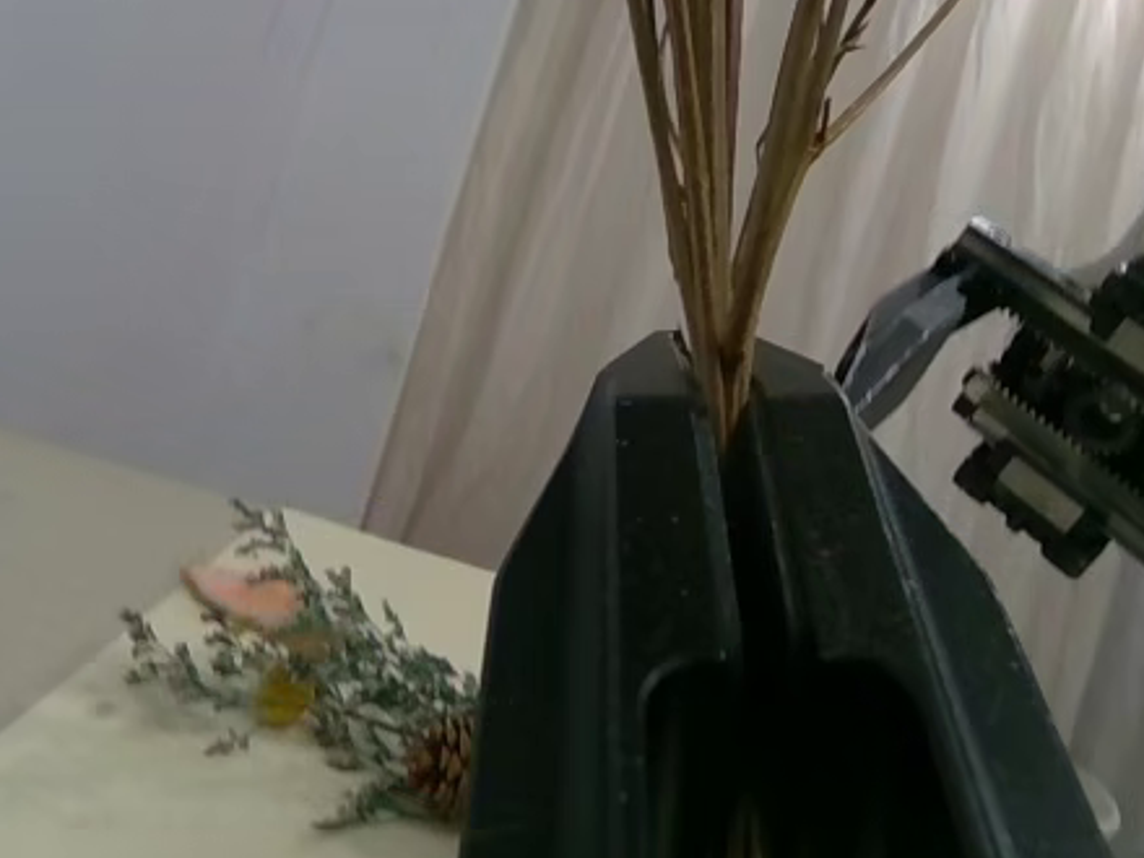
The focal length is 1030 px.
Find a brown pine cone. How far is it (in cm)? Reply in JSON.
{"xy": [435, 757], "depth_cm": 38.8}
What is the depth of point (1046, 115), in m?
1.433
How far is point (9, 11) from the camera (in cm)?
81.7
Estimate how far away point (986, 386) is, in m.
0.226
